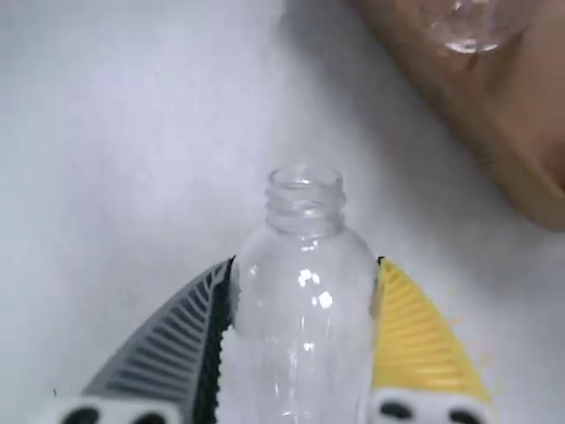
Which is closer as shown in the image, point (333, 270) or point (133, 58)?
point (333, 270)

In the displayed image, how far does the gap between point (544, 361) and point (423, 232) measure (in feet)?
0.242

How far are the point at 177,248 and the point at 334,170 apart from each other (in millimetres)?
91

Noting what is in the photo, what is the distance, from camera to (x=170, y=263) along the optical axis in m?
0.210

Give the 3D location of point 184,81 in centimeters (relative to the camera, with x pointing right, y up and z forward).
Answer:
(-4.9, 6.4, 19.5)

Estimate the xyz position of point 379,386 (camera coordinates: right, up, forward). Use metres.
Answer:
(0.019, -0.036, 0.082)

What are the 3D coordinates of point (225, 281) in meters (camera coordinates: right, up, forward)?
(-0.018, -0.021, 0.120)

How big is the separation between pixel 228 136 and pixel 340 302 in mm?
108

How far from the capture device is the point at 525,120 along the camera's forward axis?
6.48 inches

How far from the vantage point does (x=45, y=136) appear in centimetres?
22.0

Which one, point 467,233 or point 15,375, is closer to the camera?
point 467,233

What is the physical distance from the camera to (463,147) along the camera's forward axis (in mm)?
168

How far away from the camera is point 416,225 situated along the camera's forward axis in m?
0.177

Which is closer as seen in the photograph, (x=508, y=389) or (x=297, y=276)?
(x=297, y=276)

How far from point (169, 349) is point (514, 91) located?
0.534 feet

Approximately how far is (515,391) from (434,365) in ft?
0.392

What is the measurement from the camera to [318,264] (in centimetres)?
11.9

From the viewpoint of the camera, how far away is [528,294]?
168mm

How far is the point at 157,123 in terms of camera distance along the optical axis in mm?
202

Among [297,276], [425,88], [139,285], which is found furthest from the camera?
[139,285]

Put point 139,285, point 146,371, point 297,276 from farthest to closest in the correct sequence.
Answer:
1. point 139,285
2. point 297,276
3. point 146,371

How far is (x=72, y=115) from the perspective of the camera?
21.4cm

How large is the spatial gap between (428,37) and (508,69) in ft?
0.169
